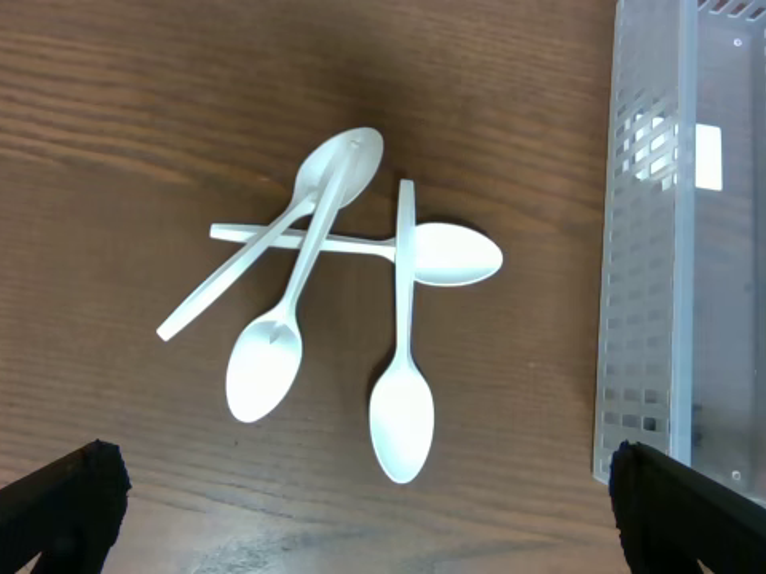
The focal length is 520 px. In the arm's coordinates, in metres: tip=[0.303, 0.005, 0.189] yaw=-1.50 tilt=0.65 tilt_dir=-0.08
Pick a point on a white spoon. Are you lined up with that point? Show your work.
White spoon: at (399, 399)
Spot straight below the gripper: (317, 413)
Error right in the picture ≈ 0.044 m
Error up in the picture ≈ 0.008 m
Picture right, in the arm's axes = (cos(yaw), sin(yaw)) = (cos(-1.50), sin(-1.50)) = (0.071, -0.997)
Picture up, in the arm's axes = (-sin(yaw), cos(yaw)) = (0.997, 0.071)
Move = error right × picture right + error up × picture up = 0.044 × (0.071, -0.997) + 0.008 × (0.997, 0.071) = (0.011, -0.043) m
Goal = tip + move = (0.303, 0.005) + (0.011, -0.043) = (0.314, -0.038) m
Distance to move = √(0.011² + (-0.043)²) = 0.044 m
Lined up (within 0.02 m)? 0.044 ≥ 0.02, so no
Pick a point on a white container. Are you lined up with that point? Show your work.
White container: at (733, 365)
Spot straight below the gripper: (317, 413)
Error right in the picture ≈ 0.256 m
Error up in the picture ≈ 0.029 m
Picture right, in the arm's axes = (cos(yaw), sin(yaw)) = (cos(-1.50), sin(-1.50)) = (0.071, -0.997)
Picture up, in the arm's axes = (-sin(yaw), cos(yaw)) = (0.997, 0.071)
Move = error right × picture right + error up × picture up = 0.256 × (0.071, -0.997) + 0.029 × (0.997, 0.071) = (0.047, -0.253) m
Goal = tip + move = (0.303, 0.005) + (0.047, -0.253) = (0.350, -0.248) m
Distance to move = √(0.047² + (-0.253)²) = 0.257 m
Lined up (within 0.02 m)? 0.257 ≥ 0.02, so no
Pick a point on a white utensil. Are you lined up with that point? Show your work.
White utensil: at (324, 161)
Spot straight below the gripper: (317, 413)
Error right in the picture ≈ -0.001 m
Error up in the picture ≈ 0.143 m
Picture right, in the arm's axes = (cos(yaw), sin(yaw)) = (cos(-1.50), sin(-1.50)) = (0.071, -0.997)
Picture up, in the arm's axes = (-sin(yaw), cos(yaw)) = (0.997, 0.071)
Move = error right × picture right + error up × picture up = -0.001 × (0.071, -0.997) + 0.143 × (0.997, 0.071) = (0.142, 0.011) m
Goal = tip + move = (0.303, 0.005) + (0.142, 0.011) = (0.445, 0.016) m
Distance to move = √(0.142² + 0.011²) = 0.142 m
Lined up (within 0.02 m)? 0.142 ≥ 0.02, so no
